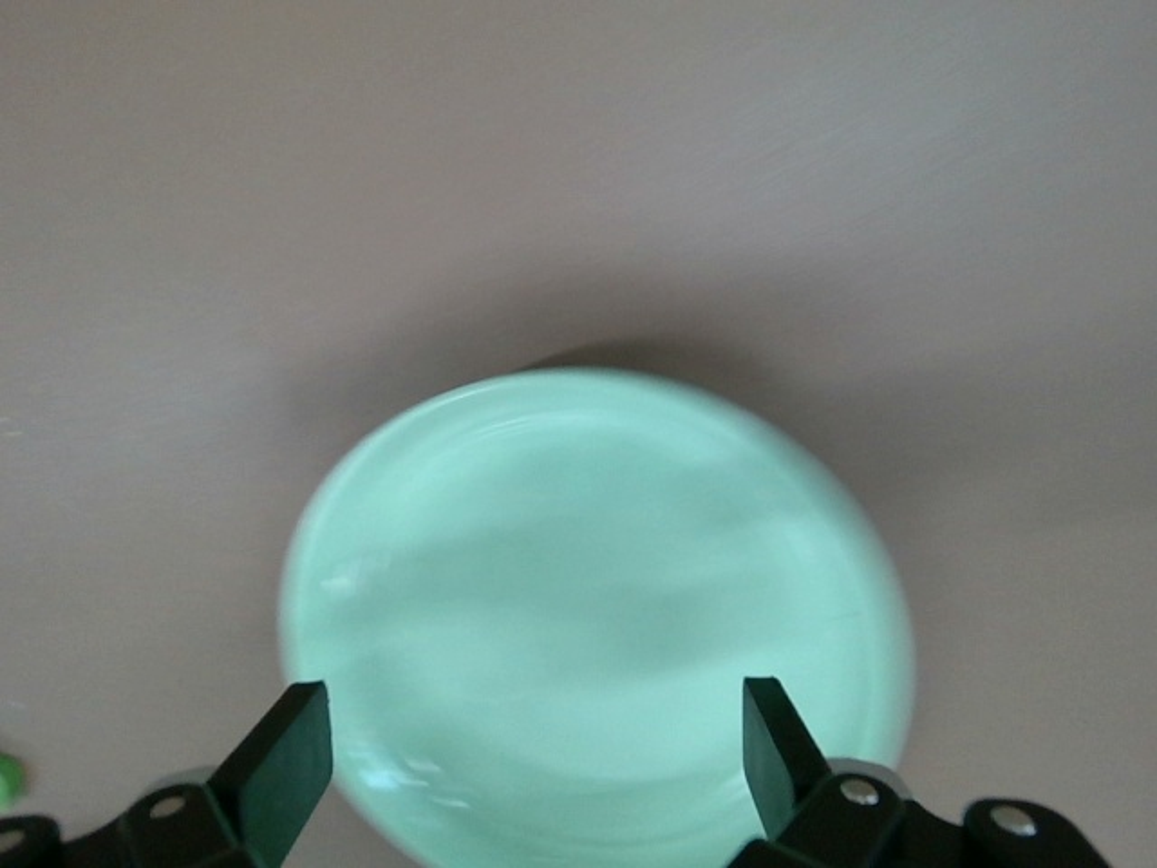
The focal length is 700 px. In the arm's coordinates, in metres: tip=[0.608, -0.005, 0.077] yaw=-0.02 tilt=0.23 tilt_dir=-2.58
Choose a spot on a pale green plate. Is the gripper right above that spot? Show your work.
Pale green plate: pixel (545, 577)
Where the gripper would land: (592, 557)
Offset right in the picture ~ -0.017 m
Offset up in the picture ~ -0.008 m
Picture right, in the arm's axes = (cos(yaw), sin(yaw)) = (cos(-0.02), sin(-0.02)) = (1.000, -0.020)
Picture up, in the arm's axes = (-sin(yaw), cos(yaw)) = (0.020, 1.000)
Move = offset right * picture right + offset up * picture up = -0.017 * (1.000, -0.020) + (-0.008) * (0.020, 1.000) = (-0.017, -0.008) m
Goal = tip + move = (0.608, -0.005) + (-0.017, -0.008) = (0.591, -0.013) m
Length of the move = sqrt((-0.017)**2 + (-0.008)**2) = 0.019 m
Lined up (within 0.02 m)? 0.019 < 0.02, so yes
